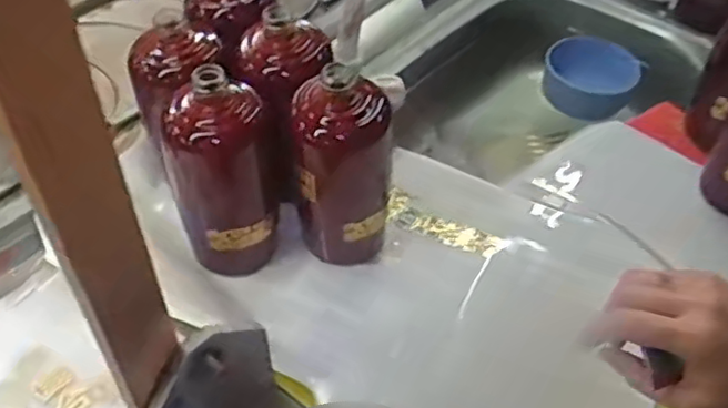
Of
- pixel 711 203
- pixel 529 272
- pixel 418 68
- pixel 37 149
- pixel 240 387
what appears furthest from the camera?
pixel 418 68

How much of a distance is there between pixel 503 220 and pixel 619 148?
0.17m

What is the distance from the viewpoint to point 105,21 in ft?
2.83

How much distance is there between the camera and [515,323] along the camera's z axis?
613mm

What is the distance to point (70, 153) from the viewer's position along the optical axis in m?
0.31

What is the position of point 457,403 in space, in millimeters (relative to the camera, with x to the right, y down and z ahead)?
(77, 163, 604)

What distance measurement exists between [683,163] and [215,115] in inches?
19.79

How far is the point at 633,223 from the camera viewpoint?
2.337ft

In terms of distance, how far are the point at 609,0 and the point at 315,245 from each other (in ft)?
2.02

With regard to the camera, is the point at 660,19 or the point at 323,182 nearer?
the point at 323,182

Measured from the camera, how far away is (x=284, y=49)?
1.961ft

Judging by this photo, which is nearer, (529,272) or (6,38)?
(6,38)

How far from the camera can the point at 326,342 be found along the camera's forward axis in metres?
0.62

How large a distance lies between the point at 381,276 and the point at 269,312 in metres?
0.10

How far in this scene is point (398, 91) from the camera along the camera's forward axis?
78.1 cm

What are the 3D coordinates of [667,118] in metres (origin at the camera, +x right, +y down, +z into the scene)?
(0.347, -0.098, 0.841)

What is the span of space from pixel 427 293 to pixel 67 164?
388mm

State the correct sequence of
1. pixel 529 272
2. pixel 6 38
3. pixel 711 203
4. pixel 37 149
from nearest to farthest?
1. pixel 6 38
2. pixel 37 149
3. pixel 529 272
4. pixel 711 203

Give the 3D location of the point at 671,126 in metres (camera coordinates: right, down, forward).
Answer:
(0.350, -0.088, 0.838)

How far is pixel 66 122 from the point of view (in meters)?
0.30

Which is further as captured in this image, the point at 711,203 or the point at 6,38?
the point at 711,203

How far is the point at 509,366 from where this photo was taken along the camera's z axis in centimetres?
60.7

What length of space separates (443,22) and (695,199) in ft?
1.38
